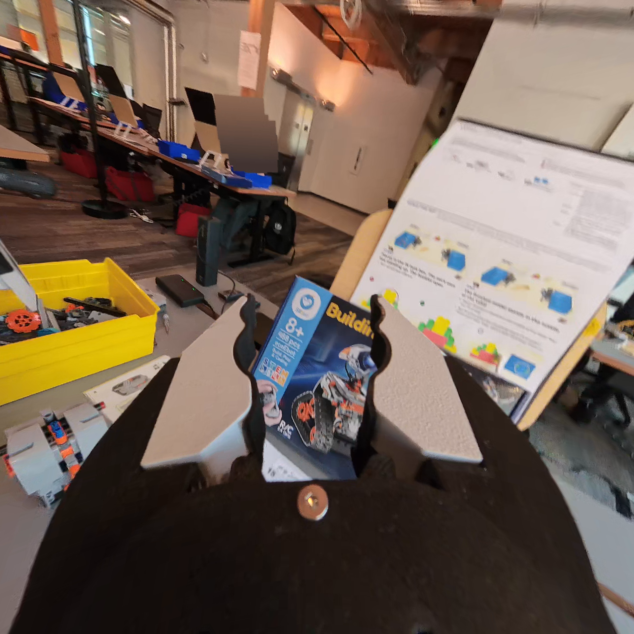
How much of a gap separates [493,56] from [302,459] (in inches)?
190.67

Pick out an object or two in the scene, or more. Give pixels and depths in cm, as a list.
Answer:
- blue box (309, 360): 38.2 cm

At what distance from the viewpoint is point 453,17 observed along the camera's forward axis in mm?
4198

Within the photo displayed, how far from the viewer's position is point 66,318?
47.1 cm

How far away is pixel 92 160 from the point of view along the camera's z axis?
3.445 meters

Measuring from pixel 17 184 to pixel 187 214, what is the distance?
2.630m

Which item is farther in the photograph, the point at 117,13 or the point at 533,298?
the point at 117,13

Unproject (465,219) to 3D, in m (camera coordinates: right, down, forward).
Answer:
(0.210, -0.137, 0.375)

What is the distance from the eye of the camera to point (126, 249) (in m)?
2.236

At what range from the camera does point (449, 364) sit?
0.286 ft

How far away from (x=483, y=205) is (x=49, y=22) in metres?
7.548

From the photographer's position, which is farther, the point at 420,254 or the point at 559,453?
the point at 559,453

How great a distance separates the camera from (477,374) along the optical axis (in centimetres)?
31.0

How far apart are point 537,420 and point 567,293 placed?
1982 mm

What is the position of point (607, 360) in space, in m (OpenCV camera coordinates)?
(1.297, 0.195, 1.187)

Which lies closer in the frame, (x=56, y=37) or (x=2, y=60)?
(x=2, y=60)

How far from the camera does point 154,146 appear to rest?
2795 mm

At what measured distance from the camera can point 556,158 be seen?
15.11 inches
